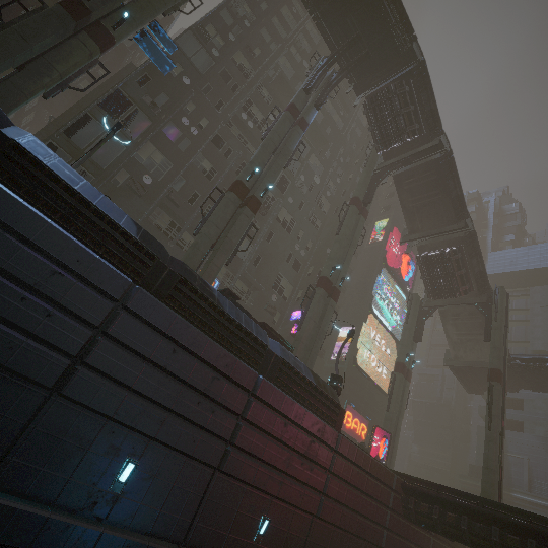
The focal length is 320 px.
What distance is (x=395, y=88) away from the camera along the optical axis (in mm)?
25798

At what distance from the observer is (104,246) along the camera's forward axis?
10309 mm

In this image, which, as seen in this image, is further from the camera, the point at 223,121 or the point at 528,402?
the point at 528,402

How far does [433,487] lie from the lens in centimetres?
1759

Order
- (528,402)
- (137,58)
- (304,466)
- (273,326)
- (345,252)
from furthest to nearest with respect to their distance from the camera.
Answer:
(528,402)
(137,58)
(273,326)
(345,252)
(304,466)

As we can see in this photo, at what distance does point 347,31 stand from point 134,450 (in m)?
30.4

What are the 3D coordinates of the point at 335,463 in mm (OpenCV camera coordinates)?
(2907, 8982, 15078)

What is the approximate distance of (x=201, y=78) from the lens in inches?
1010

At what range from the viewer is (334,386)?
62.4ft

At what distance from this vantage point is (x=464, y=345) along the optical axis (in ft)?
107

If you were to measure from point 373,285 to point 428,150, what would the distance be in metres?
16.2

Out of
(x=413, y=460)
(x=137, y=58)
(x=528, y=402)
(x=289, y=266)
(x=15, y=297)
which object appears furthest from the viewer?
(x=413, y=460)

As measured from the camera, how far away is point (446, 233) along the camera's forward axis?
30.2 m

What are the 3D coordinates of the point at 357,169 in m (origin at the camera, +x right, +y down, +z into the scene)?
(10.13, -12.50, 39.89)

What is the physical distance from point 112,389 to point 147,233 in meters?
5.42

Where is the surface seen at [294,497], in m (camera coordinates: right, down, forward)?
(0.86, 9.26, 13.09)

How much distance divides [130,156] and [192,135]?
6.14m

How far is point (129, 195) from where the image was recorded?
21.8m

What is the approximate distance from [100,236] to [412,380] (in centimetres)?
6473

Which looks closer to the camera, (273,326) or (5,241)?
(5,241)

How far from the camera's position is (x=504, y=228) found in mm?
74534

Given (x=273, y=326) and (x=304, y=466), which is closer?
(x=304, y=466)

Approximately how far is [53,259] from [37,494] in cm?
597
